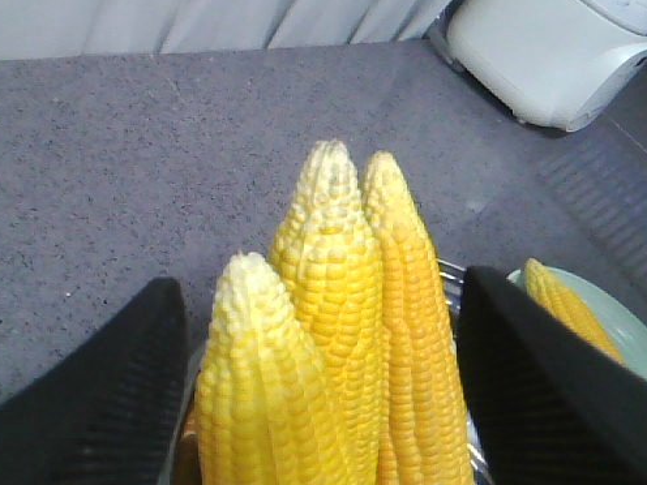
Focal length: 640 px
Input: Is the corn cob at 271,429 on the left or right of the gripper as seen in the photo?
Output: Left.
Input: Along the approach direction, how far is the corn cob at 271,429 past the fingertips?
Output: Approx. 34 millimetres.
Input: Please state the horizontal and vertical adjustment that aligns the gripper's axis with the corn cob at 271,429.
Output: 13 millimetres to the left; 60 millimetres down.
